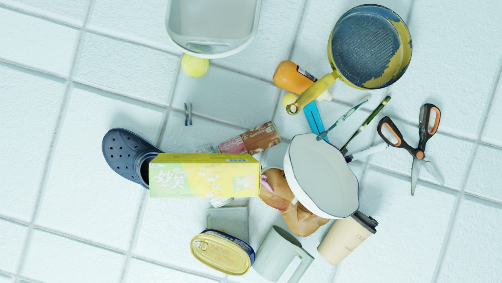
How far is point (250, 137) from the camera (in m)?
0.821
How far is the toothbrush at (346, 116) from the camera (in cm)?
83.9
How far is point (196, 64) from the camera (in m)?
0.808
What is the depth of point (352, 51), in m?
0.779
